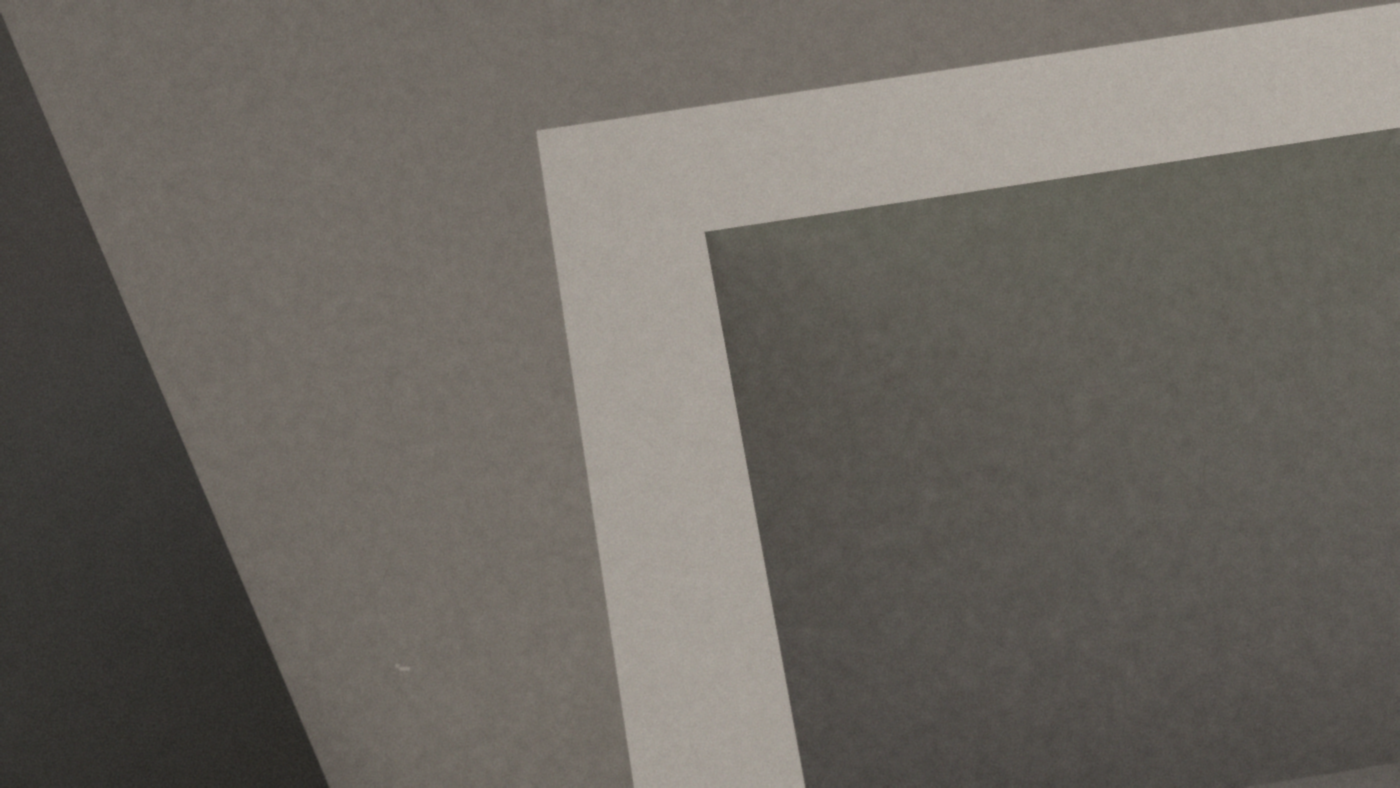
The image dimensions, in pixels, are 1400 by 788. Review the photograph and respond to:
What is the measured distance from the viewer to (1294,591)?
1.130ft

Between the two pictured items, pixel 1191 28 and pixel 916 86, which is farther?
pixel 1191 28

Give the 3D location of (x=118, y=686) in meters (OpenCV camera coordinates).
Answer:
(-0.066, 0.033, 0.322)

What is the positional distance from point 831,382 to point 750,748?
0.061 meters

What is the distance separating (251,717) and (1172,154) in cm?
15.0

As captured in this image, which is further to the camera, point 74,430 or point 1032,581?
point 1032,581

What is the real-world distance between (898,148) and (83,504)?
9.4 cm

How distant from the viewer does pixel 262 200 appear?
46.2 centimetres

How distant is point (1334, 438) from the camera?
1.015 ft

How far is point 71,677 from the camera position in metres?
0.313

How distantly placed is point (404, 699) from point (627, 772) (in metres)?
0.035

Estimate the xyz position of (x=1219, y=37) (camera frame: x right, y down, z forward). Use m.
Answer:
(0.048, -0.033, 0.262)

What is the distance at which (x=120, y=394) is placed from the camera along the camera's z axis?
28.1cm

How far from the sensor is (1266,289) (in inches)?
10.96

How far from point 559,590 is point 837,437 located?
0.141m

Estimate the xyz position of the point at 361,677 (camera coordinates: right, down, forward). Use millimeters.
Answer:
(-50, 42, 420)

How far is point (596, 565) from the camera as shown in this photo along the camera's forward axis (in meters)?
0.427

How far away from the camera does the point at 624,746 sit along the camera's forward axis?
1.354 feet

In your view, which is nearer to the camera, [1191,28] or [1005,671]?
[1005,671]

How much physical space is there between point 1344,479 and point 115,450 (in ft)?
0.448

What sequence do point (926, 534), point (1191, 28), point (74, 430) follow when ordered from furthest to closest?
point (1191, 28)
point (926, 534)
point (74, 430)

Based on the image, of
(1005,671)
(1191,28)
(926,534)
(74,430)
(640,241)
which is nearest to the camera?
(640,241)

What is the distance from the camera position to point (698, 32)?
475 mm
